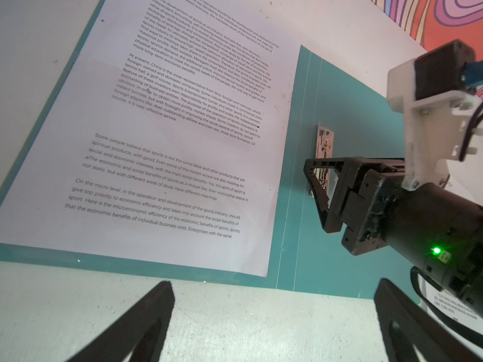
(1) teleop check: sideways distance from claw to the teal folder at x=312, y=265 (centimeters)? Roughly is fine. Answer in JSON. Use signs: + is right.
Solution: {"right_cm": 5}
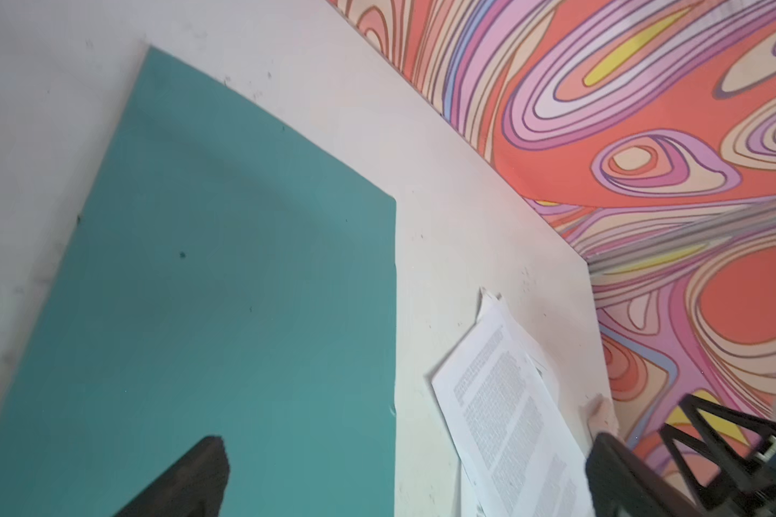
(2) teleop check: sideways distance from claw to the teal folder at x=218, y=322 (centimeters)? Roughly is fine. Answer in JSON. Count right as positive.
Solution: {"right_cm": -12}
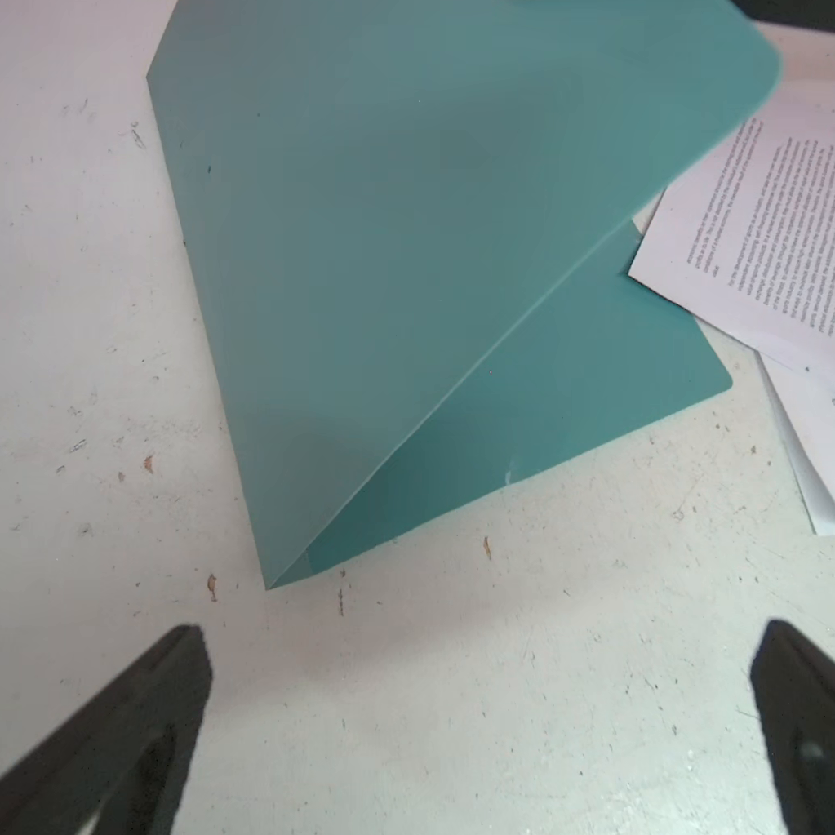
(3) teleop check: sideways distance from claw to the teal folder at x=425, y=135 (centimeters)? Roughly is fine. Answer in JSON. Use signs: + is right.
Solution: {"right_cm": -1}
